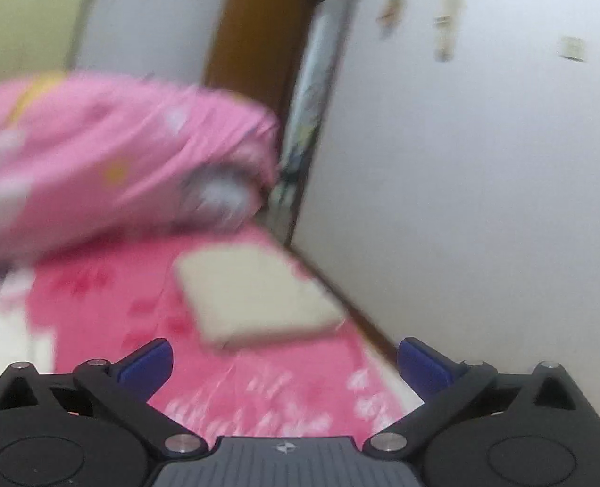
Which of the surface at (214, 139) and the surface at (510, 1) is at the front, depth-wise?
surface at (214, 139)

Which of the surface at (373, 30) and the surface at (229, 22) is at the front, depth-wise?
surface at (373, 30)

Which of the surface at (588, 276) and the surface at (7, 234) is at the front, depth-wise?
surface at (7, 234)

